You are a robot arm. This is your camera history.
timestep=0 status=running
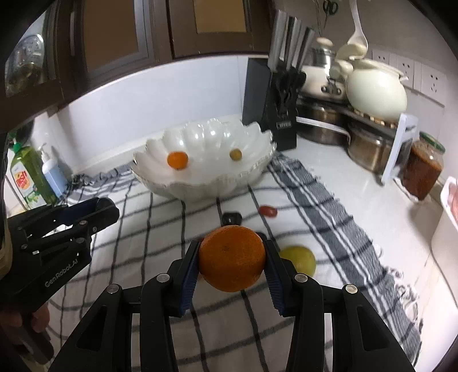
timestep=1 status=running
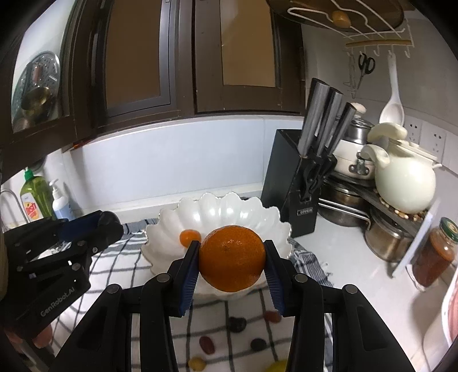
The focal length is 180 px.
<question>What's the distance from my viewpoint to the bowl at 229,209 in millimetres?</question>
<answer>434 millimeters.</answer>
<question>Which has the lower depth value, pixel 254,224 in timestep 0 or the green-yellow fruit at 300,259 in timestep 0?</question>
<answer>The green-yellow fruit at 300,259 in timestep 0.</answer>
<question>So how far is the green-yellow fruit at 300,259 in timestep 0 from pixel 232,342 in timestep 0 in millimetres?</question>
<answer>112 millimeters.</answer>
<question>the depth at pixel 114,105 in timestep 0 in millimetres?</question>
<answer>347 millimeters.</answer>
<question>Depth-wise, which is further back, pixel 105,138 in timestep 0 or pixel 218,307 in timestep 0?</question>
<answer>Pixel 105,138 in timestep 0.</answer>
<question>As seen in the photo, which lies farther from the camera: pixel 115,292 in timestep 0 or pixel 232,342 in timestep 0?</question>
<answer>Pixel 232,342 in timestep 0.</answer>
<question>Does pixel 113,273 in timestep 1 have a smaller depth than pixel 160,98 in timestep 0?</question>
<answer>Yes.</answer>
